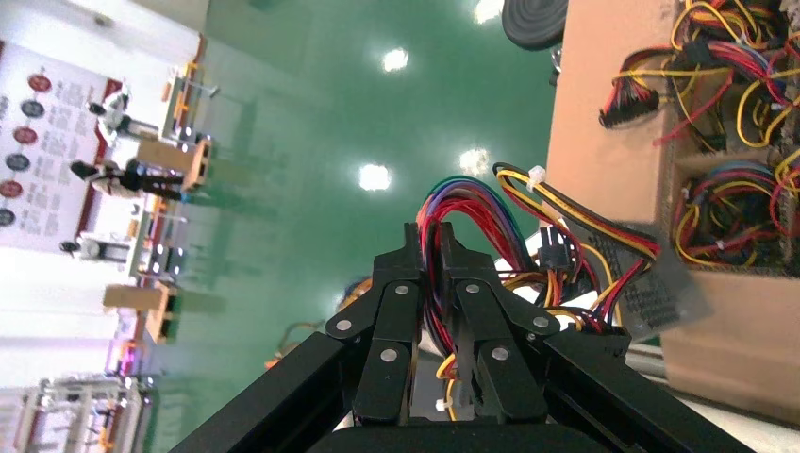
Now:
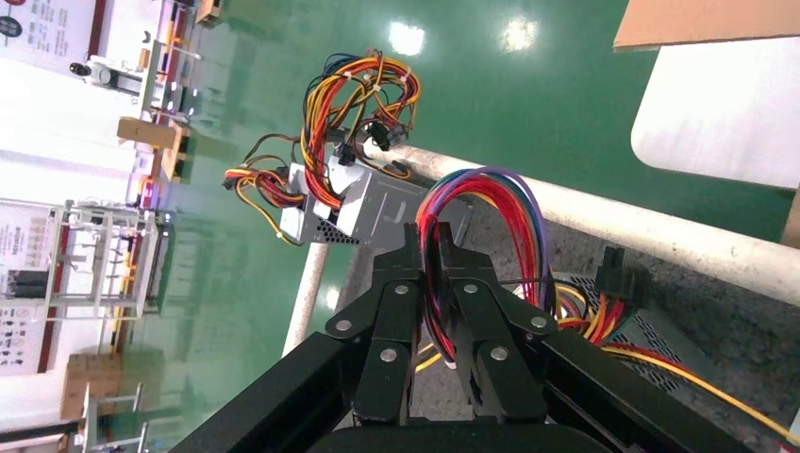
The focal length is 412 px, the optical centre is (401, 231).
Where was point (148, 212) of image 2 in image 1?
[130, 379]
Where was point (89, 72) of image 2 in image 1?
[78, 248]
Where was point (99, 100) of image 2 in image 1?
[86, 272]
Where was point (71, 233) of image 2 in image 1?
[41, 417]
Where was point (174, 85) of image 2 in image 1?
[160, 248]
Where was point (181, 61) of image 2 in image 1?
[166, 225]
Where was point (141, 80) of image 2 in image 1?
[129, 248]
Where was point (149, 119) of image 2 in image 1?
[134, 283]
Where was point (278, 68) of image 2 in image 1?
[262, 224]
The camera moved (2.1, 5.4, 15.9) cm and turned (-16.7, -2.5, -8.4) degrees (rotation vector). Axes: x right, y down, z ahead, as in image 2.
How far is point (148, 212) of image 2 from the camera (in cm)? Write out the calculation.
In image 1: (130, 379)
Lens distortion: small
Without the rotation = (130, 379) rotated by (16.7, 2.5, 8.4) degrees = (157, 215)
Parallax in x = 157 − 148 = 9 px, too small to triangulate
Depth by eye ≈ 549.0 cm
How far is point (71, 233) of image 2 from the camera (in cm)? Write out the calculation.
In image 1: (41, 417)
Lens distortion: small
Without the rotation = (41, 417) rotated by (16.7, 2.5, 8.4) degrees = (80, 236)
Parallax in x = 80 − 71 = 9 px, too small to triangulate
Depth by eye ≈ 521.2 cm
